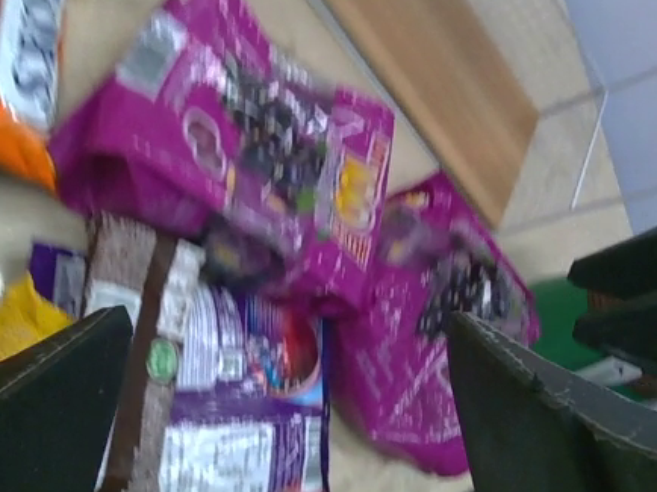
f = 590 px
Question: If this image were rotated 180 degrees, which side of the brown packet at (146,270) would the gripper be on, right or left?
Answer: Left.

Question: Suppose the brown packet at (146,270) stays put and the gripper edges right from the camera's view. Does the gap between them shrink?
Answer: No.

